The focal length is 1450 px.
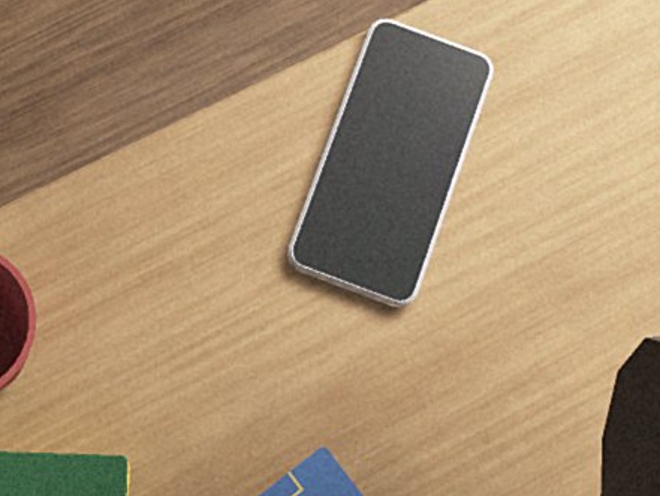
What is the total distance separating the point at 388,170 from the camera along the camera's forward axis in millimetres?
732

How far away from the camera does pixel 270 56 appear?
146.1cm

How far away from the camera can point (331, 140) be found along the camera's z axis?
2.401 feet

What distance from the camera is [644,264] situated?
2.444ft

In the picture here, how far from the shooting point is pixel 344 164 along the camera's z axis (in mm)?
730

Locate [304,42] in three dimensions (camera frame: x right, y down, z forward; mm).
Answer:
(-26, -209, 1468)

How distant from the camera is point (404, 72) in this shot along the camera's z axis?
743 mm

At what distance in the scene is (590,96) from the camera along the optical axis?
761 mm

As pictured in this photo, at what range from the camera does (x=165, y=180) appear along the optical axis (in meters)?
0.73

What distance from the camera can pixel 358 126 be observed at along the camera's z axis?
0.73 m
